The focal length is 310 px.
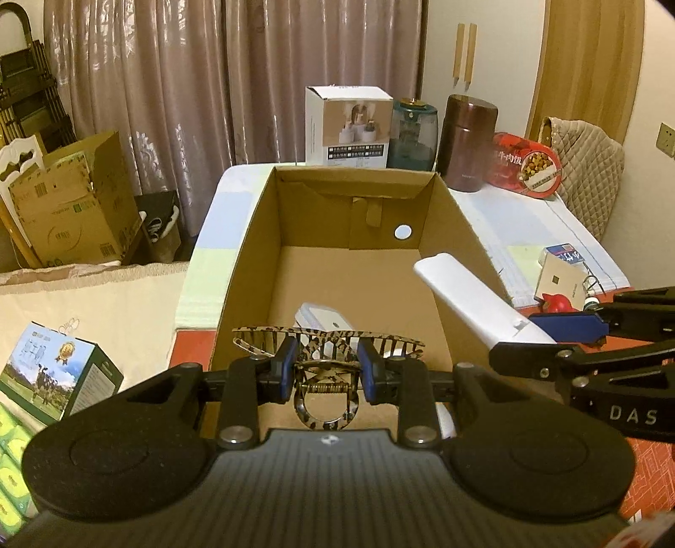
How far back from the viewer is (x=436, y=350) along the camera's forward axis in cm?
33.4

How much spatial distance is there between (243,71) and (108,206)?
789 millimetres

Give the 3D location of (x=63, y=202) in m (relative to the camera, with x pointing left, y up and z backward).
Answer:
(0.849, 0.207, -0.719)

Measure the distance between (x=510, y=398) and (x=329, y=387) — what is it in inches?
2.82

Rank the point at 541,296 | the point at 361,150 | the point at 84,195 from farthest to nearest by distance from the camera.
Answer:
1. the point at 84,195
2. the point at 361,150
3. the point at 541,296

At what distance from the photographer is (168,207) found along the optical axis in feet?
4.610

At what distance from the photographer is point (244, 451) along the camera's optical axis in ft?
0.178

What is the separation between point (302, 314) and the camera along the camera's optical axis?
11.78 inches

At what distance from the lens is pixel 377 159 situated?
0.575 m

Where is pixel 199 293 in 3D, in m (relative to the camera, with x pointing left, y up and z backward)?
(0.172, -0.034, -0.389)

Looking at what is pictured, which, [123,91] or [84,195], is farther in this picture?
[123,91]

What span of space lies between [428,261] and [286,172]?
0.242 metres

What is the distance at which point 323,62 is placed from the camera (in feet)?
3.898

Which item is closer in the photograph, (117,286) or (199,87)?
(117,286)

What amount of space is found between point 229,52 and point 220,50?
0.056m

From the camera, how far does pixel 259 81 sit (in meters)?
1.205

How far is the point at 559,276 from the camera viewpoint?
0.388 metres

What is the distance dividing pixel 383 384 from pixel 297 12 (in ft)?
4.987

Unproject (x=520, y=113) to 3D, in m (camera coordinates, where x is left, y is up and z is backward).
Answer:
(-0.526, 0.426, -0.671)

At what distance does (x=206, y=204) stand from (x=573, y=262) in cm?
165.6

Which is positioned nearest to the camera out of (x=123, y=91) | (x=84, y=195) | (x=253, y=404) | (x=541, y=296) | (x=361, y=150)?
(x=253, y=404)

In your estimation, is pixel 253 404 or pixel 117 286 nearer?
pixel 253 404

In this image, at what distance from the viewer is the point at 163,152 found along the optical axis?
140.6 cm
